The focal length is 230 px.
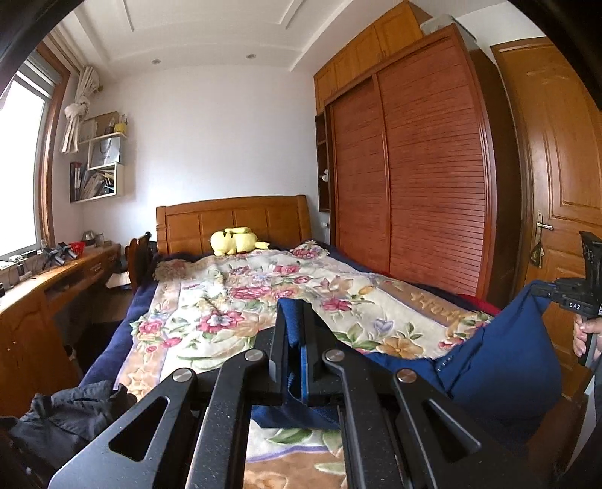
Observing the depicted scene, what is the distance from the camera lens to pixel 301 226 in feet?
7.000

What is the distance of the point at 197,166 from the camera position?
178.9 centimetres

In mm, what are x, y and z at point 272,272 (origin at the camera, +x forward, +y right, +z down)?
(1480, -146, 120)

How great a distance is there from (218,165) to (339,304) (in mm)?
1575

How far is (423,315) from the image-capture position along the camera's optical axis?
76.6 centimetres

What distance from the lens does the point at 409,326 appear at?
2.422 feet

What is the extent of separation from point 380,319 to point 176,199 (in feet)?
5.902

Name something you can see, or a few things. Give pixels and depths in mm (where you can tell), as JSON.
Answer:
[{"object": "headboard", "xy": [233, 218], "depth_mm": 1918}, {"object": "bed", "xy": [233, 301], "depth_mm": 1057}, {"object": "navy garment", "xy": [497, 354]}]

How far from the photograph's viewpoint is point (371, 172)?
1.378 meters

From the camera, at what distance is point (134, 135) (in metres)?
1.495

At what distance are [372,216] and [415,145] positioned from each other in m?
0.563

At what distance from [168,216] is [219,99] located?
1162 millimetres

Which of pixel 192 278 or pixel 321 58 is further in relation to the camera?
pixel 321 58

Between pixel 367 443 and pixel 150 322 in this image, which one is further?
pixel 150 322

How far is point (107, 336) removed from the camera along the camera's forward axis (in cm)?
84.6

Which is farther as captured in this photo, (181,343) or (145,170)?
(145,170)

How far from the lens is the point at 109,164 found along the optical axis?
1.327 metres

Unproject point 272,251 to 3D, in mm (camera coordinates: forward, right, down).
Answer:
(1738, -172, -14)
